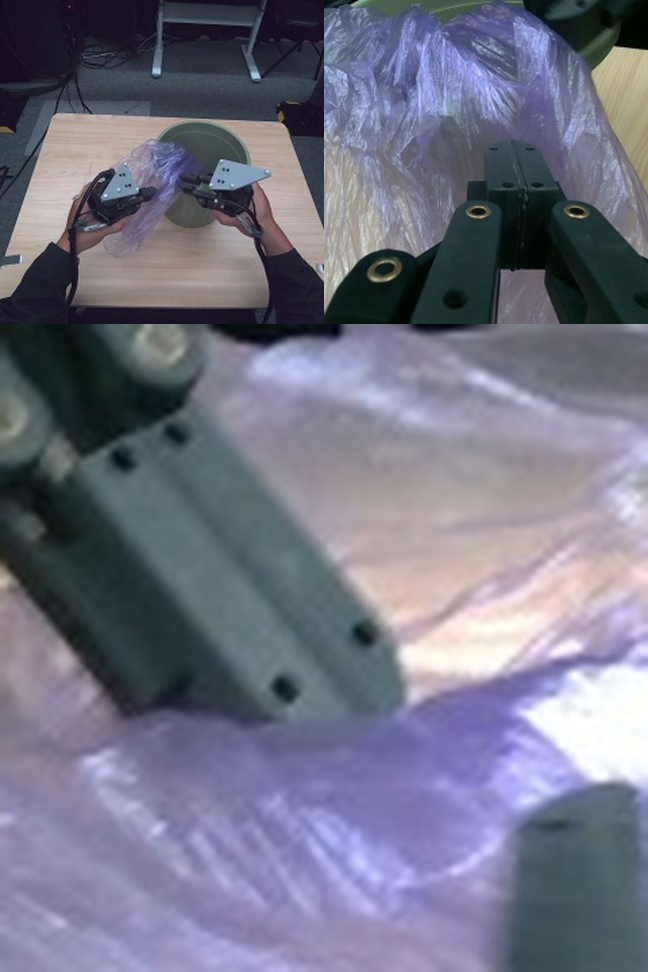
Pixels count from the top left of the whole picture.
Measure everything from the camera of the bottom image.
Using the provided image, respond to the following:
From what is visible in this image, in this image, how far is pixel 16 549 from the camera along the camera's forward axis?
0.140 metres

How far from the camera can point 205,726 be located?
13.3cm

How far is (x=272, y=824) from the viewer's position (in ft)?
0.402

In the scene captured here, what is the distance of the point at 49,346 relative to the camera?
0.164m

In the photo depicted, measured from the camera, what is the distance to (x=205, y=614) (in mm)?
133

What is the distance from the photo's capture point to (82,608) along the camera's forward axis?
5.42 inches

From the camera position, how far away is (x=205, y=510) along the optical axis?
0.144 metres

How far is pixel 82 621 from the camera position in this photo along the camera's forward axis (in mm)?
138
